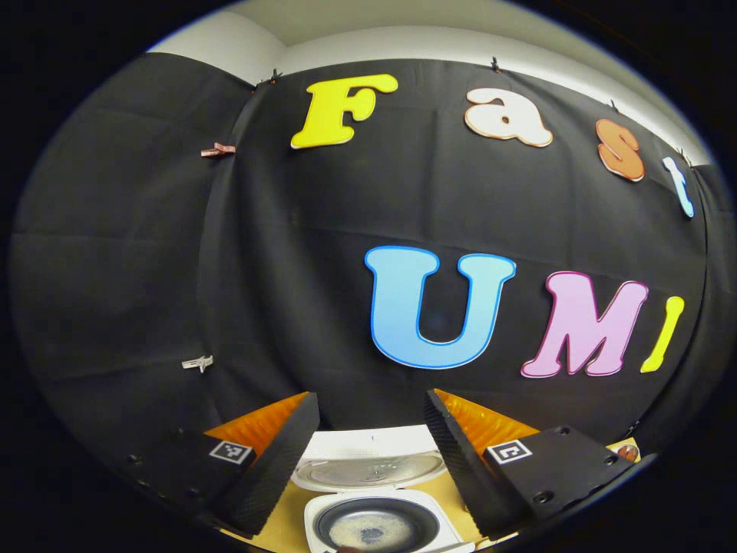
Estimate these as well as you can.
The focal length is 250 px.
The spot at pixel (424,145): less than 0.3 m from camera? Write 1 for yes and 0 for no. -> 0
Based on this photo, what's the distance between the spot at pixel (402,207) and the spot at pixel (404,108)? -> I'd say 0.351 m.
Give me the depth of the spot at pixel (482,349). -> Around 0.481 m.
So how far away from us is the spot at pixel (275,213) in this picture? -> Its depth is about 0.579 m.
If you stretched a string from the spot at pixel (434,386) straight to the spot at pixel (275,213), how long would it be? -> 0.617 m or so.
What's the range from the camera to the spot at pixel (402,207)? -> Its depth is about 0.524 m.
